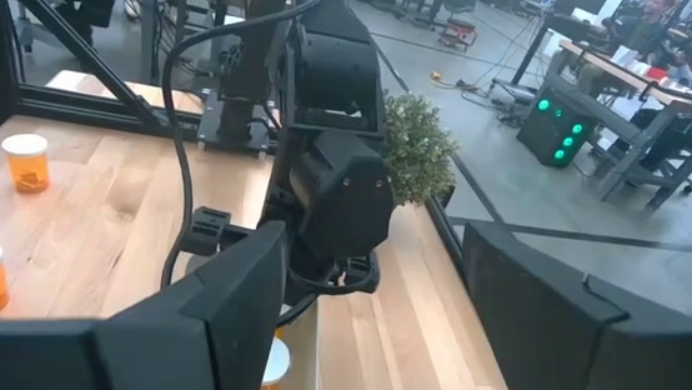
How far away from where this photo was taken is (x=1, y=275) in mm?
371

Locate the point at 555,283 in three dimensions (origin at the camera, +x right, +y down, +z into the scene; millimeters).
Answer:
(36, 15, 72)

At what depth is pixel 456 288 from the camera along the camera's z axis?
604mm

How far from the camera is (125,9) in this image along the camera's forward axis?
3189mm

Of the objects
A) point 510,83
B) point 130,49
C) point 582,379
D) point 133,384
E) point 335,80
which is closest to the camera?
point 133,384

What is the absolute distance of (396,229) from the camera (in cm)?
67.6

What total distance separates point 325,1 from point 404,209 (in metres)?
0.465

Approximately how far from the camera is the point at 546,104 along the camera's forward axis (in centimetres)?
334.5

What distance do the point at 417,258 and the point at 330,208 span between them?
0.404 meters

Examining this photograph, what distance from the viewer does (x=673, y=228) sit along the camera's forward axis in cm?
302.6

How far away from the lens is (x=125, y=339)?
4.0cm

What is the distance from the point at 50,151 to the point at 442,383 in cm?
62.6

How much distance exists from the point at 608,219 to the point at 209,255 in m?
3.168

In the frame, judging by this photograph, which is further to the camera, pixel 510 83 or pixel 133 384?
pixel 510 83

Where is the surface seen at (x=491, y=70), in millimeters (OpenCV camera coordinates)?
(1635, -1399, 4554)

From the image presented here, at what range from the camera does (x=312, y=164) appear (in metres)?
0.272

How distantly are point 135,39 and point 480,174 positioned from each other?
8.514ft

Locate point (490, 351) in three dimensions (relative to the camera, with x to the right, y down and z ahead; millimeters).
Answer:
(184, 200, 525)

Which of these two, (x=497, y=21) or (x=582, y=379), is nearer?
(x=582, y=379)

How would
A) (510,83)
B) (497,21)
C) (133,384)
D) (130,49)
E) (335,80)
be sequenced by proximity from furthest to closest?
(497,21) > (510,83) > (130,49) > (335,80) > (133,384)

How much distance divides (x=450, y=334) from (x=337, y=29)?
40.6 cm

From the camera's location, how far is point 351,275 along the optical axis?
14.08 inches

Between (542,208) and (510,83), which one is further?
(510,83)
